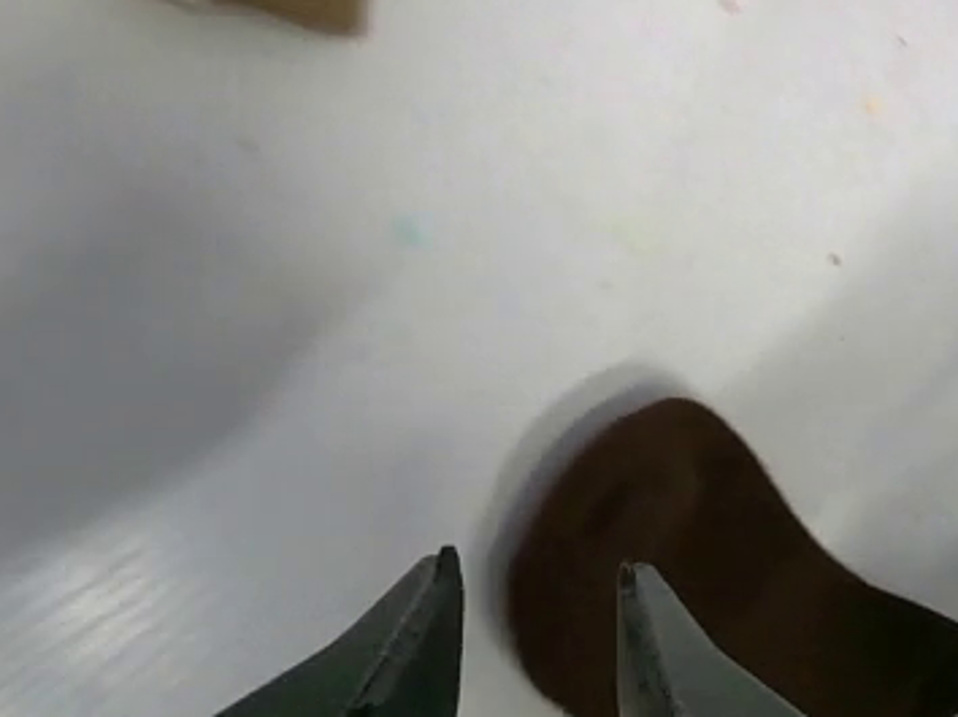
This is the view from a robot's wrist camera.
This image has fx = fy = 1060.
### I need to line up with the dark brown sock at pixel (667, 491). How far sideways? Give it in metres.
right by 0.027

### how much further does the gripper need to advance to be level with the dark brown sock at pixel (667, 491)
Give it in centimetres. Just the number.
8.6

